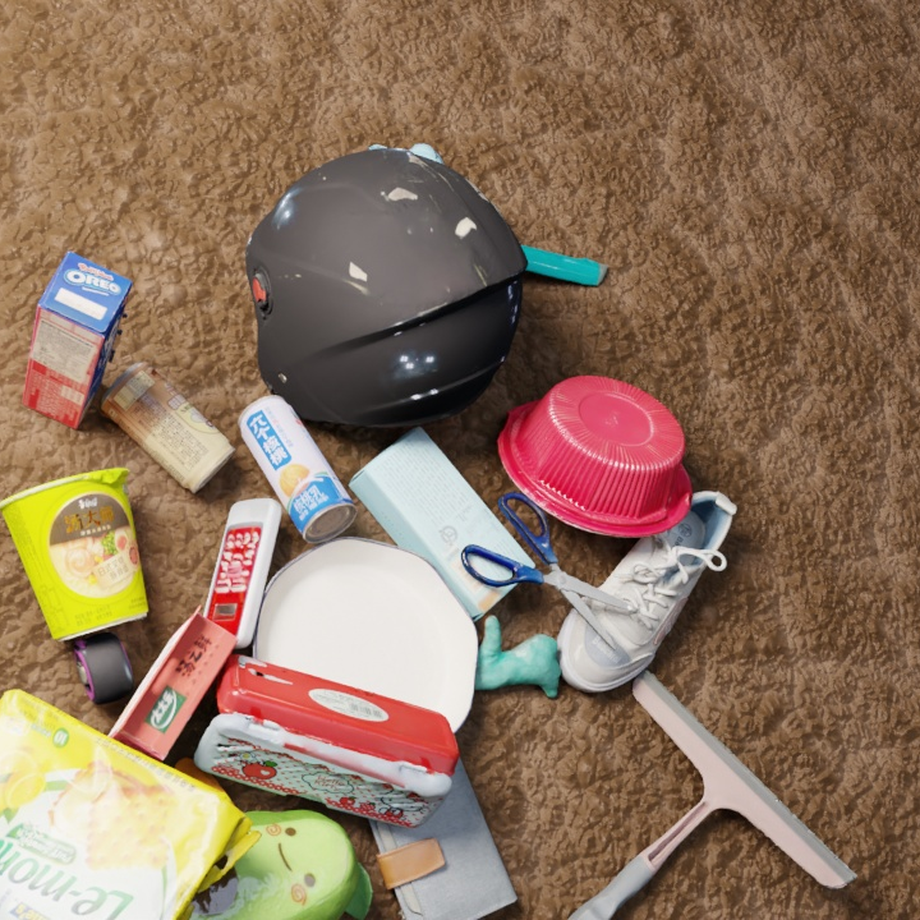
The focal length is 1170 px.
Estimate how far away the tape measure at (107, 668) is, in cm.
95.8
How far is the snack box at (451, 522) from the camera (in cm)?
108.5
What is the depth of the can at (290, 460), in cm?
104.1
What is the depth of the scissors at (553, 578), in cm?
105.2
